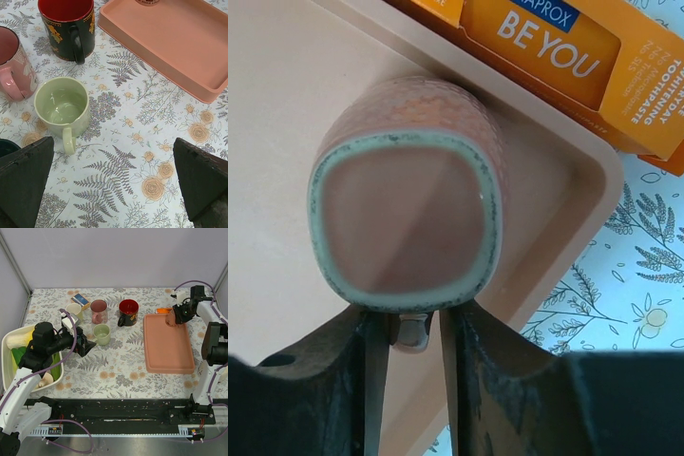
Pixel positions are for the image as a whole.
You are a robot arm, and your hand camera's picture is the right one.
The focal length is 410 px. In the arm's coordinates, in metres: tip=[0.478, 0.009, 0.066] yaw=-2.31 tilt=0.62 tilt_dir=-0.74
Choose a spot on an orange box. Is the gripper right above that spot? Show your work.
Orange box: at (571, 57)
Going straight down, the gripper lands at: (415, 283)
Gap right in the image ~ 0.059 m
Gap up in the image ~ 0.079 m
Image right, in the arm's axes = (cos(yaw), sin(yaw)) = (cos(-2.31), sin(-2.31)) = (-0.674, -0.739)
Image up, in the arm's axes = (-sin(yaw), cos(yaw)) = (0.739, -0.674)
Move = gap right * image right + gap up * image up = 0.059 * (-0.674, -0.739) + 0.079 * (0.739, -0.674) = (0.019, -0.097) m
New position = tip + move = (0.478, 0.009) + (0.019, -0.097) = (0.497, -0.088) m
Length of the move = sqrt(0.019**2 + (-0.097)**2) = 0.099 m
Lined up (within 0.02 m)? 0.099 >= 0.02, so no
